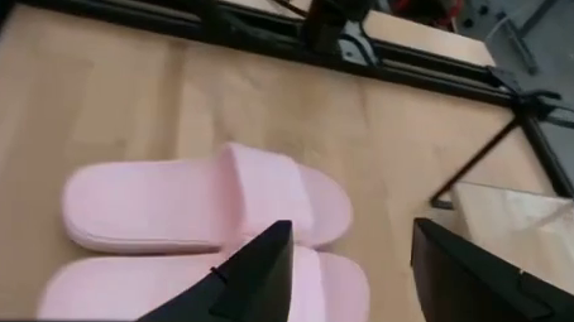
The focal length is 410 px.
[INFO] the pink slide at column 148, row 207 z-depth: 13 in.
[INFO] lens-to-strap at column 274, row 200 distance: 14 in.
